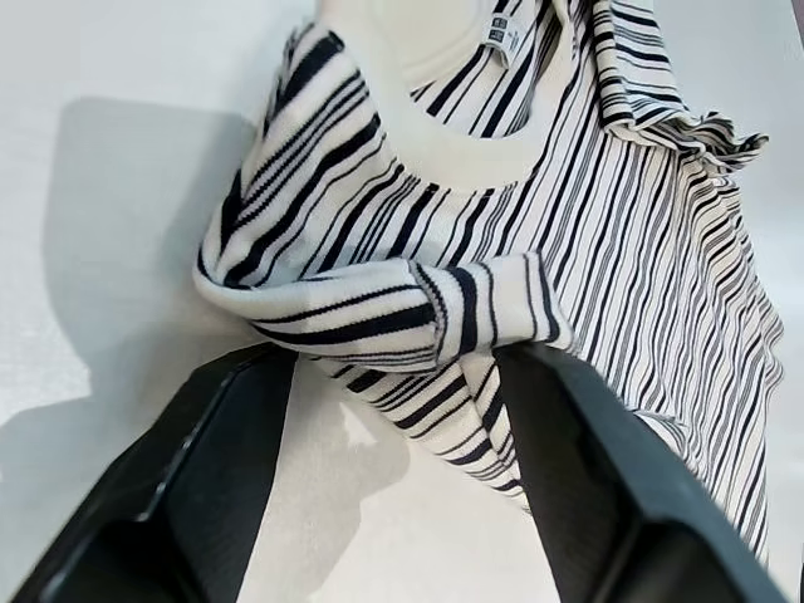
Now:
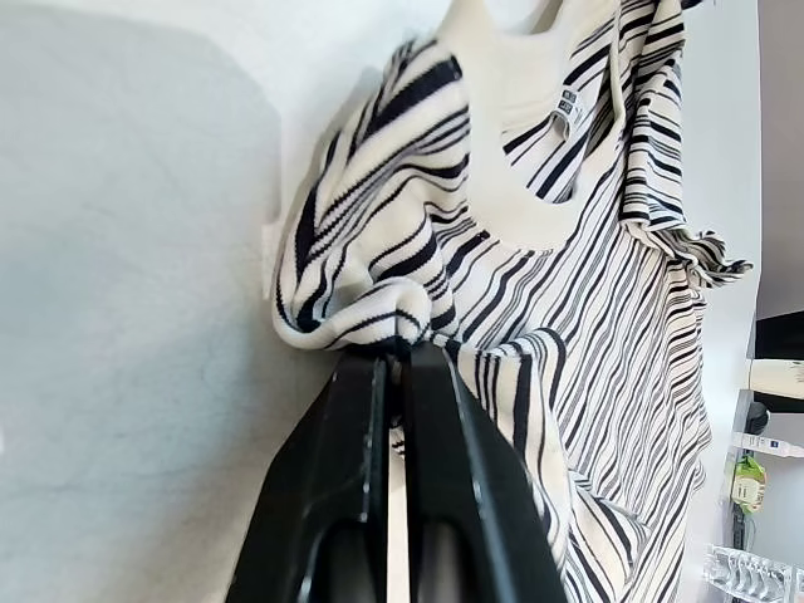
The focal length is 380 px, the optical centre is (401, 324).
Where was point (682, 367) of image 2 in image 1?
[724, 261]
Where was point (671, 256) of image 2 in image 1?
[676, 149]
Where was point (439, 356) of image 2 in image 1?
moved
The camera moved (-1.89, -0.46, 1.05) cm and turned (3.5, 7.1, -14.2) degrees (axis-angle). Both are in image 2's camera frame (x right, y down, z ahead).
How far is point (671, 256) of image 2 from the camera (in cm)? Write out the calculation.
In image 1: (676, 149)
Lens distortion: small
Without the rotation = (676, 149) rotated by (-3.5, -7.1, 14.2) degrees = (633, 248)
Disparity in x = 633 - 671 = -38 px
Pixels from centre = 633 - 401 = 232 px
Depth = (focal length * move right - pixels from centre * move ahead) / disparity = (380 * (-1.89) - 232 * 1.05) / (-38) = (-718.2 - 243.6) / (-38) = -961.8 / (-38) = 25.3 cm
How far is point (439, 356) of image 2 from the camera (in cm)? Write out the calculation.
In image 1: it moved, so can't triangulate
Depth: about 8.1 cm
